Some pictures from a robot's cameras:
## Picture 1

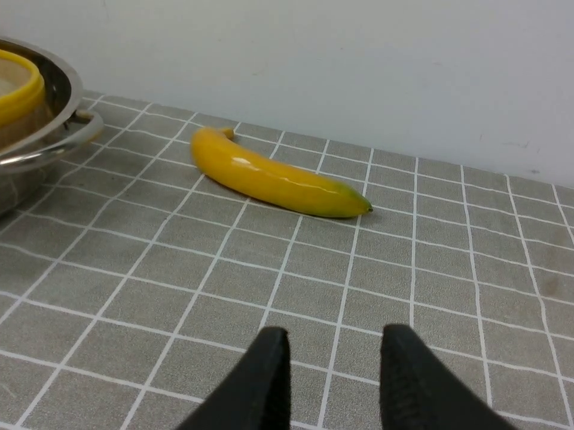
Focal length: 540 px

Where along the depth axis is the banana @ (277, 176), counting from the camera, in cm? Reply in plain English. The banana @ (277, 176) is at a depth of 46.4 centimetres.
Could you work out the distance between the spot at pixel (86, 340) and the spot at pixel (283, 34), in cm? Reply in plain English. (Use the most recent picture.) The estimated distance from the spot at pixel (283, 34) to the spot at pixel (86, 340) is 36.3 centimetres.
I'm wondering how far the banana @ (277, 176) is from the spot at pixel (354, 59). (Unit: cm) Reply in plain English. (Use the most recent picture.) The distance of the spot at pixel (354, 59) from the banana @ (277, 176) is about 17.5 centimetres.
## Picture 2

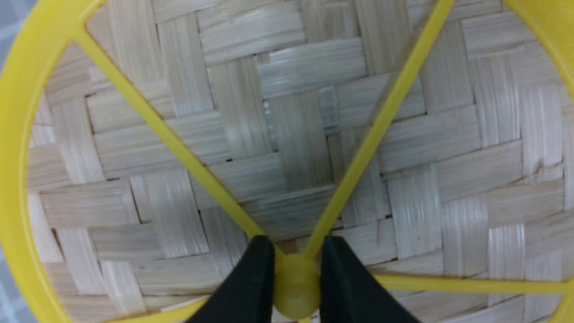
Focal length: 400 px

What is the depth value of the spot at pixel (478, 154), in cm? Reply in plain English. In this image, the depth of the spot at pixel (478, 154) is roughly 13.0 centimetres.
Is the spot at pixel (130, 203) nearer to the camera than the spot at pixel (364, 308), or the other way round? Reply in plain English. From the camera's viewpoint, the closer of the spot at pixel (364, 308) and the spot at pixel (130, 203) is the spot at pixel (364, 308).
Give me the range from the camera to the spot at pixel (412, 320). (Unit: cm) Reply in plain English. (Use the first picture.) The distance between the lens and the spot at pixel (412, 320) is 37.1 centimetres.
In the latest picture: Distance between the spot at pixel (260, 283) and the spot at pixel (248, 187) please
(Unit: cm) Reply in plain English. A straight line from the spot at pixel (260, 283) to the spot at pixel (248, 187) would be 4.7 centimetres long.
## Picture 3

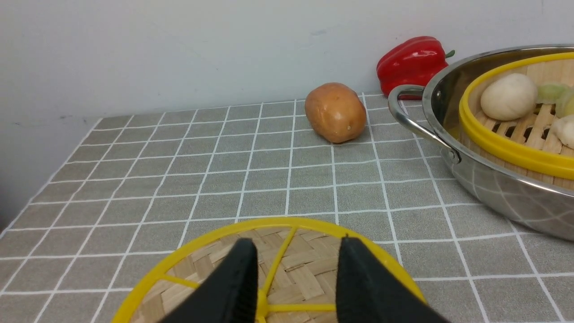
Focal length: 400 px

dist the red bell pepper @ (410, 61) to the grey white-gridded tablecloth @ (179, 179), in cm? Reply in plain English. Measured in 3D, the distance from the red bell pepper @ (410, 61) to the grey white-gridded tablecloth @ (179, 179) is 30.2 centimetres.
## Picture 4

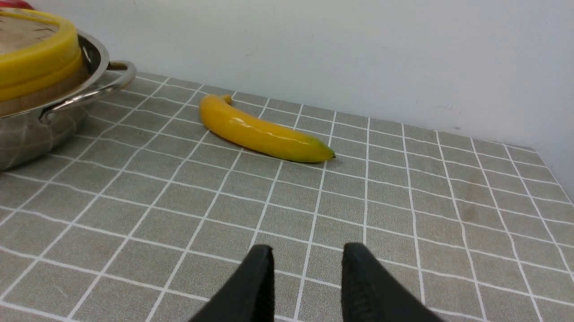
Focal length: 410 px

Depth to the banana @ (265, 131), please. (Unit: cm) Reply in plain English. The camera sees the banana @ (265, 131) at a depth of 46.2 centimetres.
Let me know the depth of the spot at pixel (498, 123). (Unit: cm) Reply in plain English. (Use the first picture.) By my estimate, the spot at pixel (498, 123) is 56.2 centimetres from the camera.
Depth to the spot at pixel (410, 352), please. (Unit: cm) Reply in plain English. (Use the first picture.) Relative to the camera, the spot at pixel (410, 352) sits at a depth of 9.8 centimetres.
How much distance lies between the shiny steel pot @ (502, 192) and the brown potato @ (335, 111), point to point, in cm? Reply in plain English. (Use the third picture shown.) The distance from the shiny steel pot @ (502, 192) to the brown potato @ (335, 111) is 18.9 centimetres.
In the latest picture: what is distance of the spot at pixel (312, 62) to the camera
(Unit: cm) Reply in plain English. The spot at pixel (312, 62) is at a depth of 57.4 centimetres.
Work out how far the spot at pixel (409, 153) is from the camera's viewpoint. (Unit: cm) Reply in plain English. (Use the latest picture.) The range from the camera to the spot at pixel (409, 153) is 52.7 centimetres.
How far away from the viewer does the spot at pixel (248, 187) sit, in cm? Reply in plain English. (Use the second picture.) The range from the camera to the spot at pixel (248, 187) is 13.1 centimetres.
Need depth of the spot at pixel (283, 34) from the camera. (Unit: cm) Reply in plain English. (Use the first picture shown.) The distance between the lens and the spot at pixel (283, 34) is 55.8 centimetres.
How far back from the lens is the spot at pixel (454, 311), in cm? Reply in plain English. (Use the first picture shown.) The estimated depth of the spot at pixel (454, 311) from the camera is 38.4 centimetres.
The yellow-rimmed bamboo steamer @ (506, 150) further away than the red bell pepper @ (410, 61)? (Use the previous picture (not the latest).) no
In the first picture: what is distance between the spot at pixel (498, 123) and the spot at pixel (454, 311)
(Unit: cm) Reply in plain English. The distance from the spot at pixel (498, 123) to the spot at pixel (454, 311) is 26.4 centimetres.
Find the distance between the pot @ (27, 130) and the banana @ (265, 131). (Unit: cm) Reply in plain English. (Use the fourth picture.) The direct distance between the pot @ (27, 130) and the banana @ (265, 131) works out to 22.6 centimetres.
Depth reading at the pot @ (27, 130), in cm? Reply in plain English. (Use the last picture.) The camera sees the pot @ (27, 130) at a depth of 35.7 centimetres.
